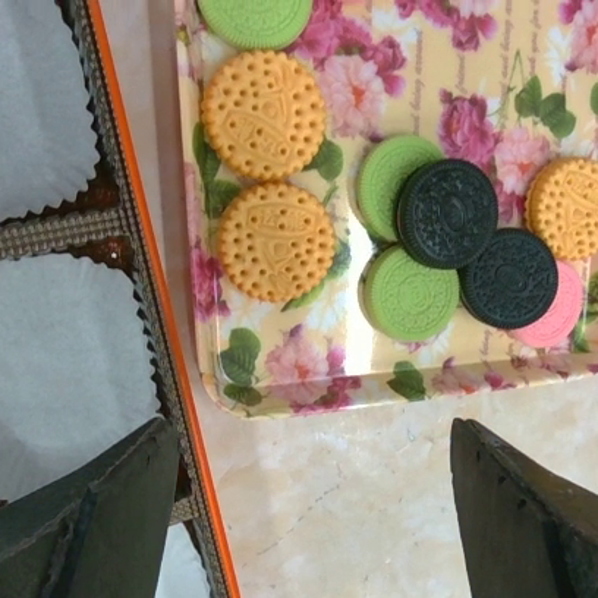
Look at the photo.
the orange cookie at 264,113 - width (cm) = 4.8
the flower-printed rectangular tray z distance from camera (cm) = 28.4
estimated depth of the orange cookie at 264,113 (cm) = 24.3
